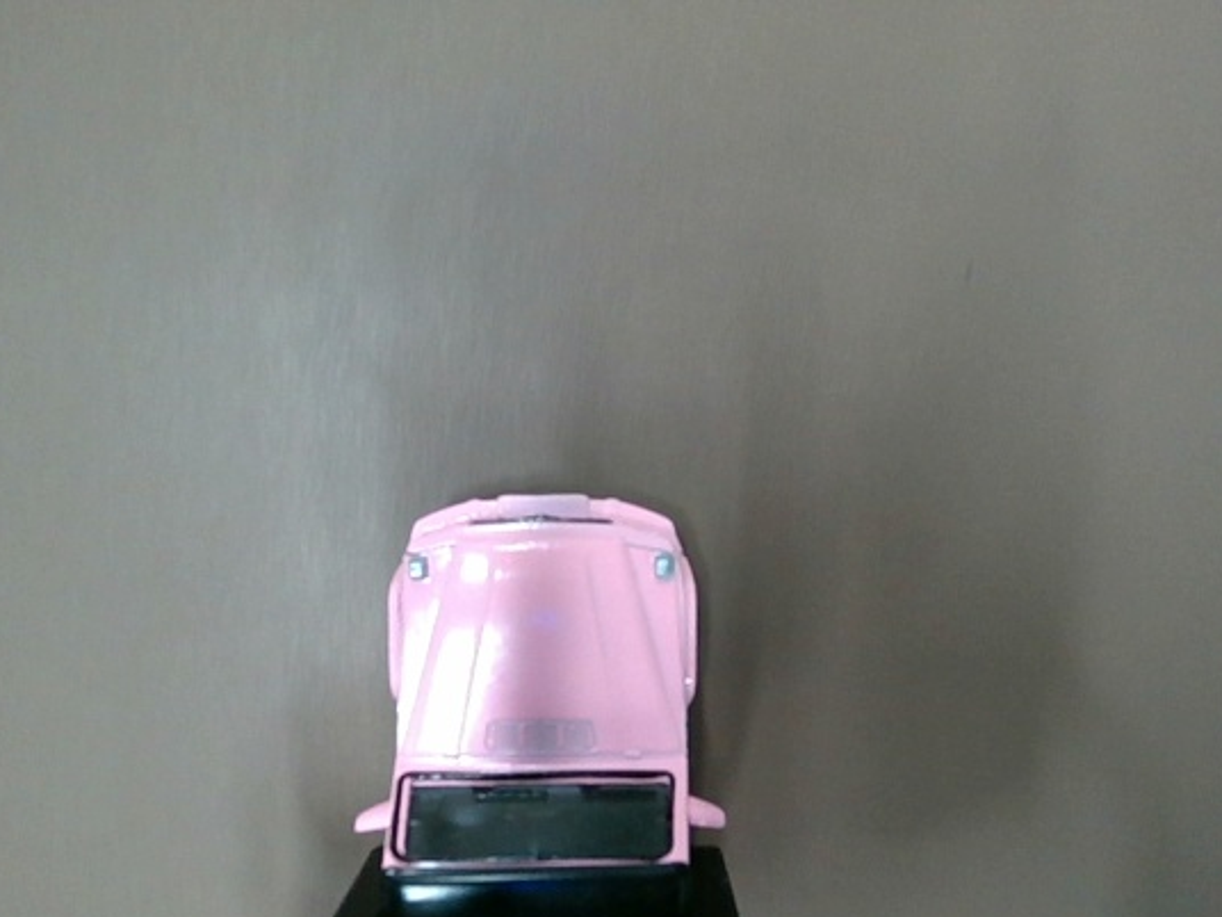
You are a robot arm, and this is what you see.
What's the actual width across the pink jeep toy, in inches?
1.8 in

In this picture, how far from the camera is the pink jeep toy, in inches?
5.2 in

